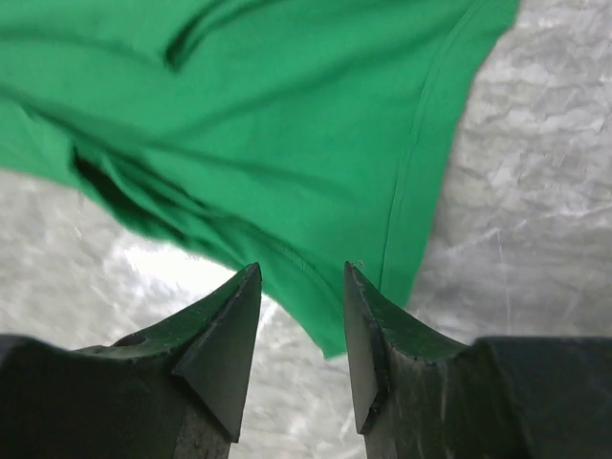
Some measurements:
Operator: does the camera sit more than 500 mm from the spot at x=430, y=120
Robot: Nope
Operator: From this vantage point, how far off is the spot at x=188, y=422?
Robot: Depth: 70 mm.
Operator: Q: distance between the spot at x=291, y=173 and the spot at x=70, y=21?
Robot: About 155 mm, straight-line.
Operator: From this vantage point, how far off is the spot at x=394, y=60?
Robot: Roughly 207 mm from the viewpoint.
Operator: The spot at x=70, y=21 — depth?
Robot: 216 mm from the camera.
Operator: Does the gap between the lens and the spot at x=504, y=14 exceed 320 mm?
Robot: Nope
